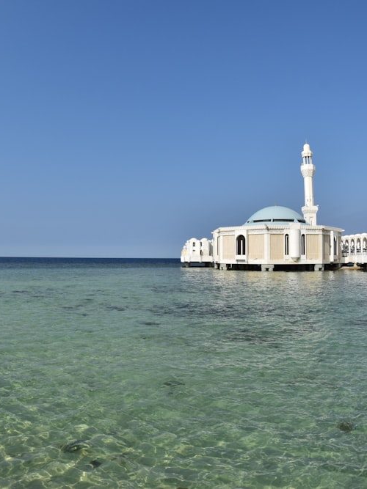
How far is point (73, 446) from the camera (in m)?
6.133
